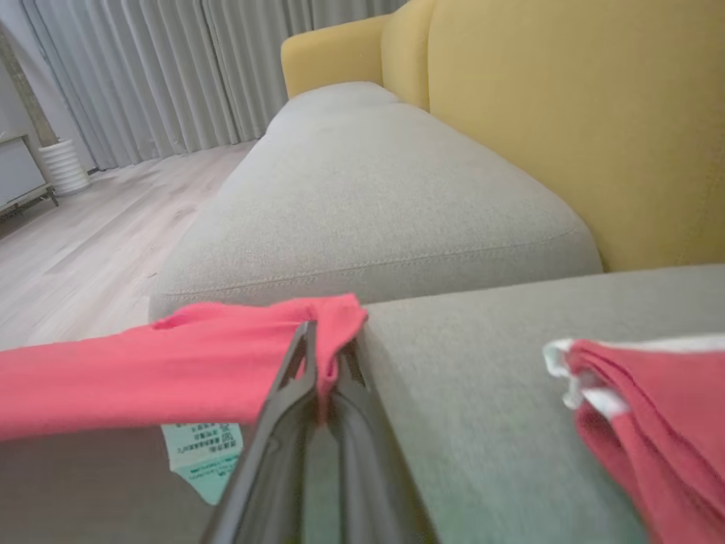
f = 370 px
depth gap pixel (355,68) vs pixel (637,49)	200.4 cm
depth gap pixel (66,262) vs pixel (711,267)	116.0 cm
depth gap pixel (283,221) vs pixel (627,288)	20.2 cm
depth of pixel (488,60)	78.0 cm
spatial distance pixel (637,49) to pixel (355,68)	228.1 cm
